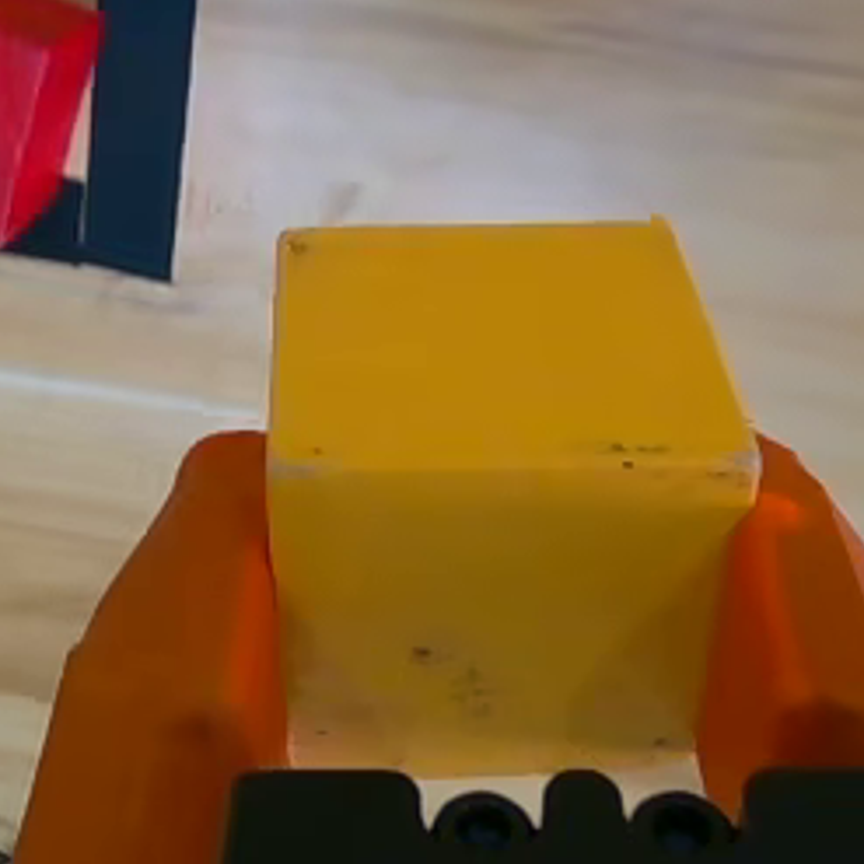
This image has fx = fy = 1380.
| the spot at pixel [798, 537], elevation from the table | 178 mm |
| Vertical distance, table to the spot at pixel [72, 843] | 211 mm |
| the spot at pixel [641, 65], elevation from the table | 0 mm |
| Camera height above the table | 281 mm |
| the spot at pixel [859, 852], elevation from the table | 221 mm |
